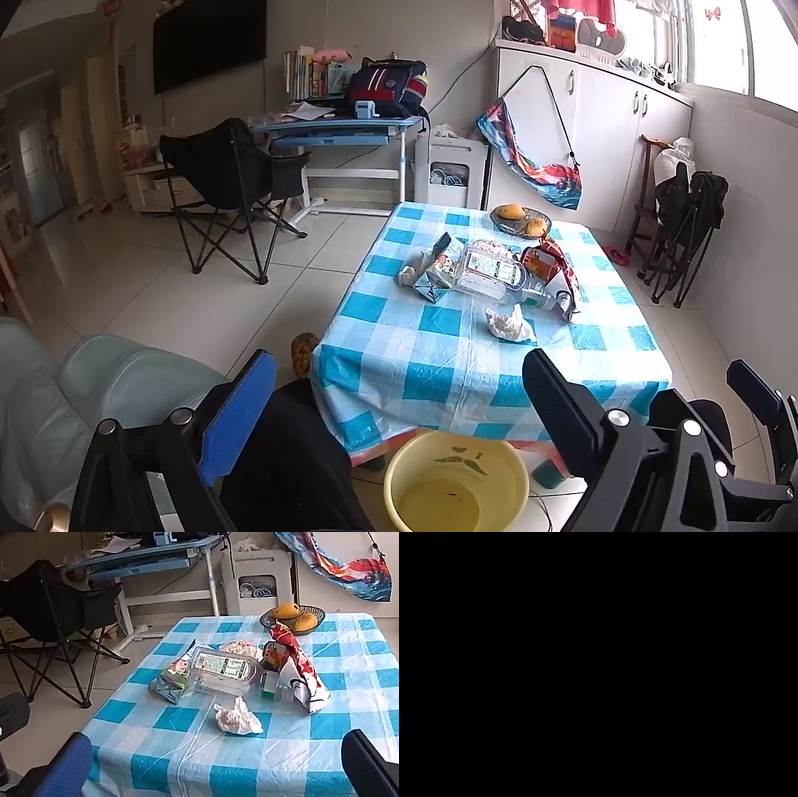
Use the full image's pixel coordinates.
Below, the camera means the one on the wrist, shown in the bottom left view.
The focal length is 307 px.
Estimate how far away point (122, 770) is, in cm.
37.3
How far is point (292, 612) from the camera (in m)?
0.701
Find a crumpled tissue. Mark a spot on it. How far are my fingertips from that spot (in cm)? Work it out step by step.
Where the fingertips would meet: pixel (218, 734), depth: about 12.9 cm
Crumpled tissue: pixel (238, 716), depth: about 38.3 cm
Forward = object depth - fingertip depth = 38.3 - 12.9 = 25.4 cm
Right of the fingertips: about 2.7 cm
Down from the fingertips: about 4.8 cm
Distance = sqrt(forward^2 + right^2 + down^2) = sqrt(25.4^2 + 2.7^2 + 4.8^2) = 26.0 cm
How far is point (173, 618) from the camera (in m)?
1.965
